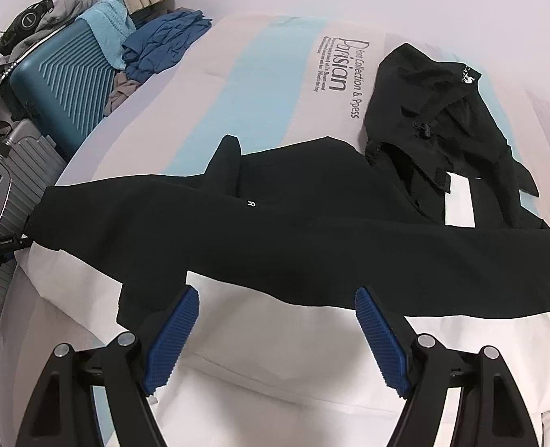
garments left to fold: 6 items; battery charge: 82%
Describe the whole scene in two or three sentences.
A black and white piece of clothing lies spread across a surface covered in pale fabric with light blue stripes and printed lettering, and a crumpled black garment lies at the upper right. Two black grippers with blue fingertips come in from the bottom edge. At the upper left there is a ribbed teal case or bin with clothes on and beside it, and a grey ribbed object sits below it.
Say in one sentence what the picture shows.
Two grippers reach toward a black and white garment spread out on a pale, striped fabric surface, with another dark garment lying behind it.
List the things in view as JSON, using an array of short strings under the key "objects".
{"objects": ["black and white garment", "crumpled black garment", "pale striped fabric with printed lettering", "teal ribbed case or bin", "grey ribbed object", "blue cloth items", "two black grippers with blue fingertips"]}
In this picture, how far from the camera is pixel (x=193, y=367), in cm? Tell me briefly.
The scene depth at pixel (x=193, y=367) is 17.2 cm.
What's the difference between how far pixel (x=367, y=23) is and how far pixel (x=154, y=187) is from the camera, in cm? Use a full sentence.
From the viewpoint, pixel (x=367, y=23) is farther than pixel (x=154, y=187) by approximately 16.0 cm.
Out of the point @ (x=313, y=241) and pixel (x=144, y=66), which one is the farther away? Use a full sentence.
Of the point @ (x=313, y=241) and pixel (x=144, y=66), the one farther from the camera is pixel (x=144, y=66).
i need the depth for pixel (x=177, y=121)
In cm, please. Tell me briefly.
The camera sees pixel (x=177, y=121) at a depth of 35.9 cm.
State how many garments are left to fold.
6 items
